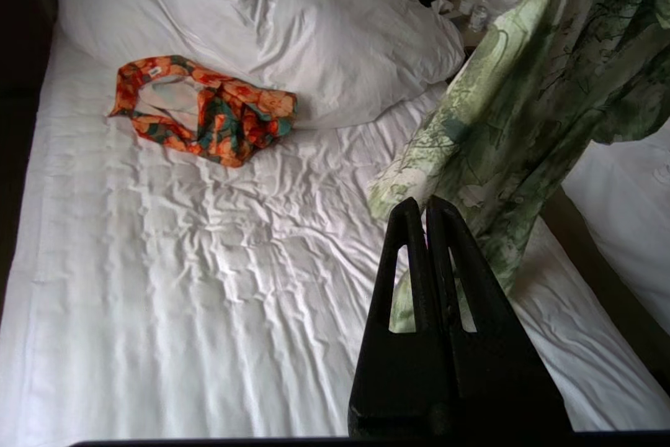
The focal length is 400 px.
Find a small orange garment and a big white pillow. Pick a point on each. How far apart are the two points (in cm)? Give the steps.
Small orange garment: at (203, 108), depth ~ 91.9 cm
Big white pillow: at (337, 56), depth ~ 104.2 cm
Gap in the image plane ~ 34.0 cm
Depth gap = 104.2 - 91.9 = 12.3 cm
Distance = sqrt(gap in the image plane**2 + depth gap**2) = sqrt(34.0**2 + 12.3**2) = 36.2 cm
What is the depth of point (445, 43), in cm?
128.2
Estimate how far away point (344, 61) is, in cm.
105.3
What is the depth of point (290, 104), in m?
0.998
